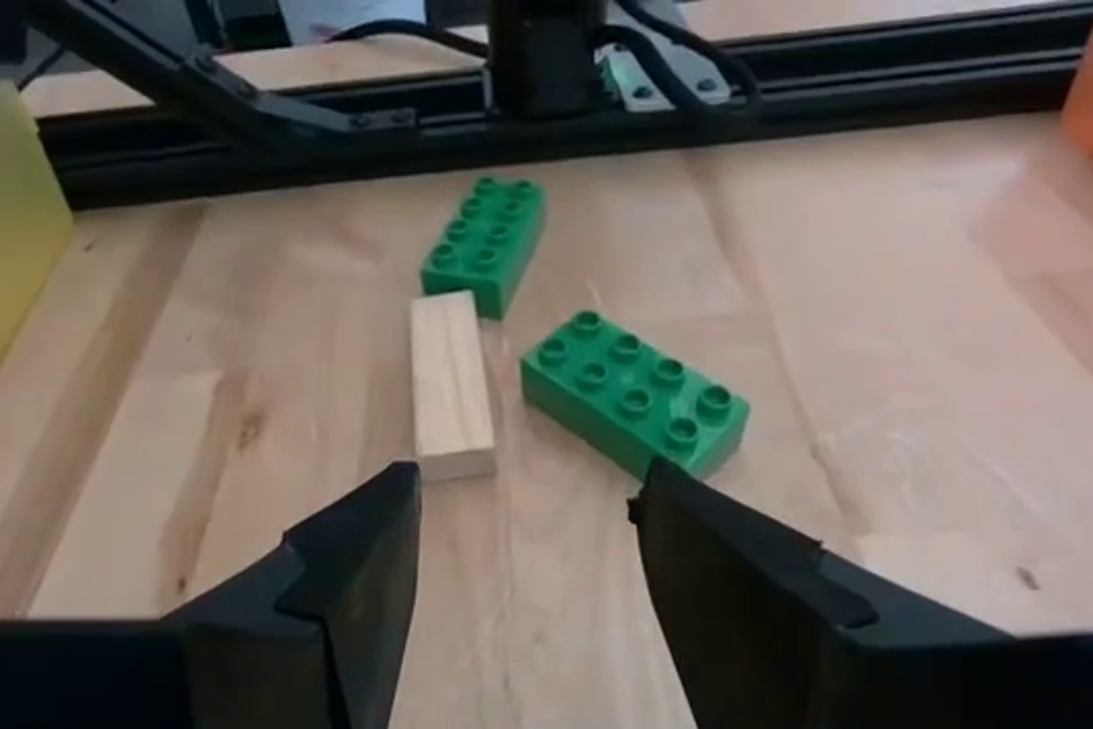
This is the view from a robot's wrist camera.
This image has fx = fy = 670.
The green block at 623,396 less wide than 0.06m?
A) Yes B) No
A
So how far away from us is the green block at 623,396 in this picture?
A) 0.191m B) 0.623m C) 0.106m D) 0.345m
A
